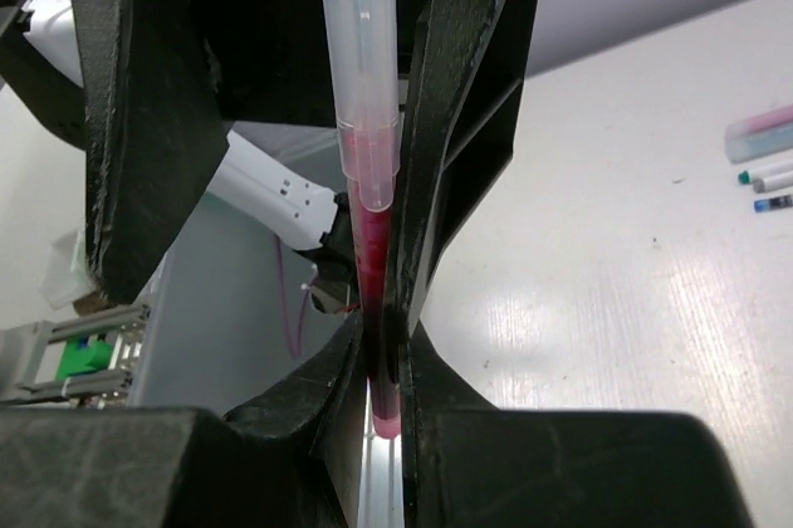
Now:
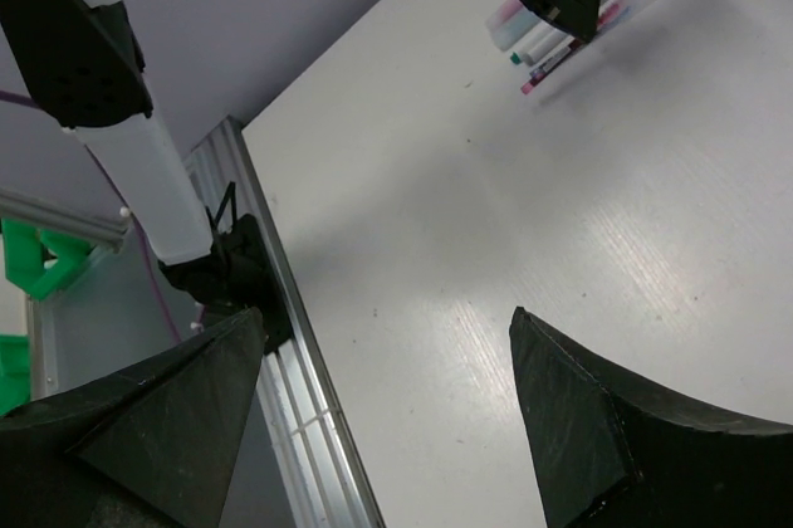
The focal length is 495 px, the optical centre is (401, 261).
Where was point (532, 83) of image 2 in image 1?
[755, 212]
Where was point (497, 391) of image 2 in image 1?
hidden
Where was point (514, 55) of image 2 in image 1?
[744, 174]
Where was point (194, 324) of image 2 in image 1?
[304, 286]
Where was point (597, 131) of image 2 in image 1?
out of view
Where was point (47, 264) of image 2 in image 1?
hidden
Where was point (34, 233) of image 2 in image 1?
hidden
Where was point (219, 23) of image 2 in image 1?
hidden
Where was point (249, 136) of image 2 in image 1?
hidden
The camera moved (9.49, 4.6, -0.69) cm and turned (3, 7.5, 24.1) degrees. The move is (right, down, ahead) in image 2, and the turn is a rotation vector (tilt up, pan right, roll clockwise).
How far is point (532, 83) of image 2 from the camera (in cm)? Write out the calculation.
In image 1: (755, 212)
Lens distortion: small
Corrected for the turn = (755, 212) rotated by (-3, -7.5, -24.1) degrees = (624, 124)
Parallax in x = 624 - 532 = 92 px
Pixels from centre = 624 - 401 = 223 px
Depth = (focal length * move right - pixels from centre * move ahead) / parallax = (495 * 9.49 - 223 * (-0.69)) / 92 = (4697.55 - (-153.87)) / 92 = 4851.42 / 92 = 52.7 cm
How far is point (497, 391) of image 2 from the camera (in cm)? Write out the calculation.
In image 1: hidden, so can't triangulate
Depth by eye ≈ 46.2 cm
